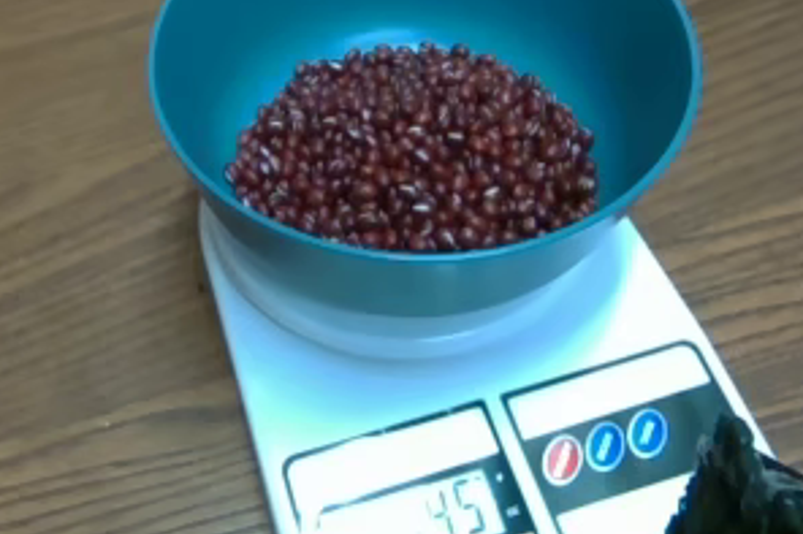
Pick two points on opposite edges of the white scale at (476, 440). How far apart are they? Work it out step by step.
True span ≈ 15.2 cm
Opposite edges: (256, 446), (700, 331)
Span in the image = √((700 - 256)² + (446 - 331)²) = 459 px
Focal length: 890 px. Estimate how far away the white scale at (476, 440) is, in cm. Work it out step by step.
Distance from the camera = focal length × true span / span in the image = 890 × 15.2 / 459 = 29.5 cm
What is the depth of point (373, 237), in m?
0.285
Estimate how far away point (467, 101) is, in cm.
31.8
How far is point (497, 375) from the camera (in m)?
0.287
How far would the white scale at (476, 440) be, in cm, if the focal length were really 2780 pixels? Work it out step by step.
Distance from the camera = focal length × true span / span in the image = 2780 × 15.2 / 459 = 92.1 cm
